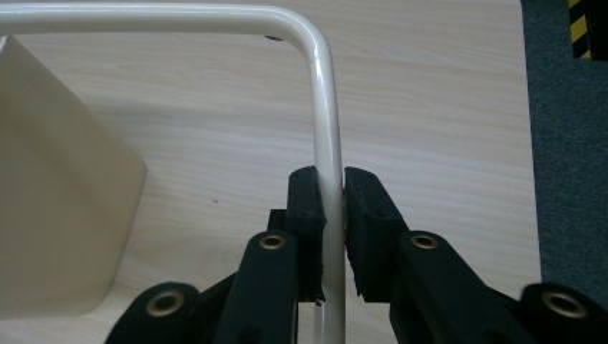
The range from the camera to the spot at pixel x=488, y=106 is 27.9 cm.
The estimated depth of the spot at pixel x=478, y=263 from the camera is 22.4 cm.
Looking through the camera, the spot at pixel x=263, y=134 is about 29.2 cm away.
Going straight from the spot at pixel x=267, y=129 to the spot at pixel x=344, y=36 covers 13.9 cm.
Between the spot at pixel x=267, y=129 and the spot at pixel x=109, y=254, the object deeper in the scene is the spot at pixel x=267, y=129.
The spot at pixel x=344, y=36 appears at a camera distance of 33.6 cm.
